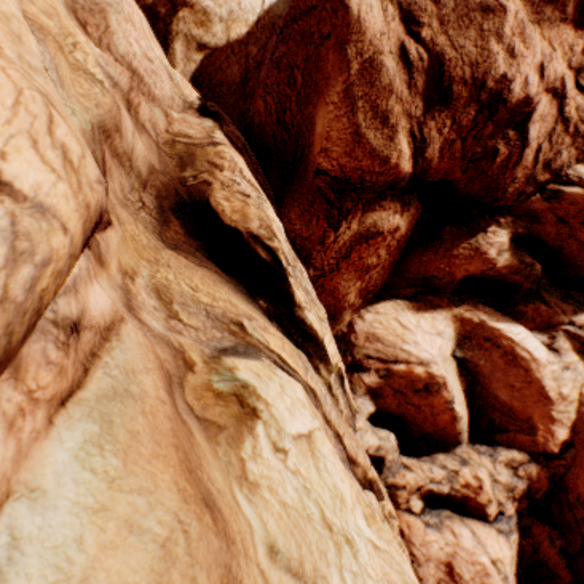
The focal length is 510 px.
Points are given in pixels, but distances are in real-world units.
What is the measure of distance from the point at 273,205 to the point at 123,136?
4.84 m

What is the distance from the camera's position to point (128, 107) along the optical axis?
12.0 metres

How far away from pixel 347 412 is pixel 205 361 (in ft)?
18.5

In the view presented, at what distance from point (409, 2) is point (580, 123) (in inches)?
222

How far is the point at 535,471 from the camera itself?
1372cm

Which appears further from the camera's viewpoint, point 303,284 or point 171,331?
point 303,284

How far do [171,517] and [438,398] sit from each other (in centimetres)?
951

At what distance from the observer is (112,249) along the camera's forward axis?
8406 mm

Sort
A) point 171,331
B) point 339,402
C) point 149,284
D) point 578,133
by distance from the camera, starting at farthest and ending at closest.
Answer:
point 578,133, point 339,402, point 149,284, point 171,331

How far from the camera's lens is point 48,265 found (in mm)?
4139

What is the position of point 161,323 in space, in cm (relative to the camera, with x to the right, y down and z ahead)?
(-208, 44, 829)

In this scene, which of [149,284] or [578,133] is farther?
[578,133]

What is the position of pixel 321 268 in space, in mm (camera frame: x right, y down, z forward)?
(803, -727, 14191)

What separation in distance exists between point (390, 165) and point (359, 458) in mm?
6817

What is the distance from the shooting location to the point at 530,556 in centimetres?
1390

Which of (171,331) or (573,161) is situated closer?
(171,331)

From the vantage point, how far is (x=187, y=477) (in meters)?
5.63

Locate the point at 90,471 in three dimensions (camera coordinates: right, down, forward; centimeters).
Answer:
(-187, 160, 502)

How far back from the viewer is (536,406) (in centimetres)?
1360

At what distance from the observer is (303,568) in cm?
667

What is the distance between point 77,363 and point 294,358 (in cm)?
493

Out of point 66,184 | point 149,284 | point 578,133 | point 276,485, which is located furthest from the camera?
point 578,133

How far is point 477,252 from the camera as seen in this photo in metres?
14.1
